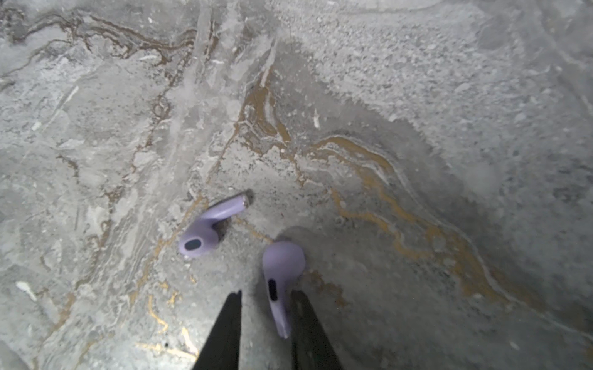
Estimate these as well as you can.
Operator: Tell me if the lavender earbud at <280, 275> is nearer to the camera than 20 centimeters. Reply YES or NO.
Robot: YES.
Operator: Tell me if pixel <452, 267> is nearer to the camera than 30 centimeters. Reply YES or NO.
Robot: YES.
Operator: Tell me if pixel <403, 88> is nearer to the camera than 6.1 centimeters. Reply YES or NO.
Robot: NO.
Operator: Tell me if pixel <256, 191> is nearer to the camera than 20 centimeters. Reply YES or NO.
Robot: YES.
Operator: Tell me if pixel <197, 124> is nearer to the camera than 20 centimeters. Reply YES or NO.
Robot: YES.
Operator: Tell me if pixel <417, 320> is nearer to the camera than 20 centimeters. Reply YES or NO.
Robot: YES.
